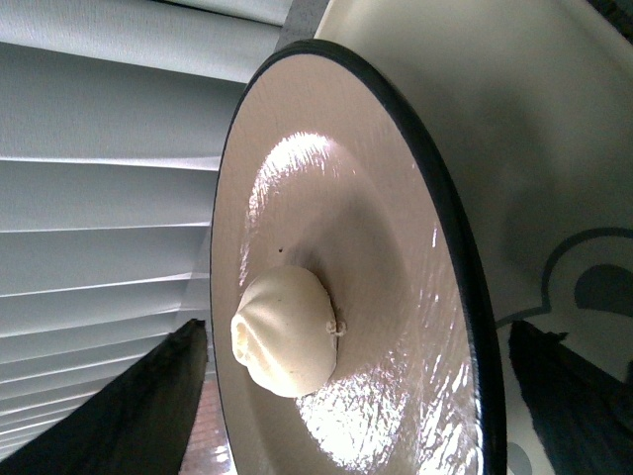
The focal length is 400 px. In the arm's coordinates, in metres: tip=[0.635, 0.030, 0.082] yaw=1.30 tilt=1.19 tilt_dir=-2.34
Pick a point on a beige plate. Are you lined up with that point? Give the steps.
Beige plate: at (323, 192)
Going straight down, the gripper lands at: (494, 312)
Offset right in the picture ~ -0.060 m
Offset up in the picture ~ 0.039 m
Picture right, in the arm's axes = (cos(yaw), sin(yaw)) = (cos(1.30), sin(1.30)) = (0.267, 0.964)
Picture up, in the arm's axes = (-sin(yaw), cos(yaw)) = (-0.964, 0.267)
Move = offset right * picture right + offset up * picture up = -0.060 * (0.267, 0.964) + 0.039 * (-0.964, 0.267) = (-0.054, -0.047) m
Goal = tip + move = (0.635, 0.030) + (-0.054, -0.047) = (0.581, -0.017) m
Distance to move = sqrt((-0.054)**2 + (-0.047)**2) = 0.072 m
Lined up (within 0.02 m)? 0.072 >= 0.02, so no
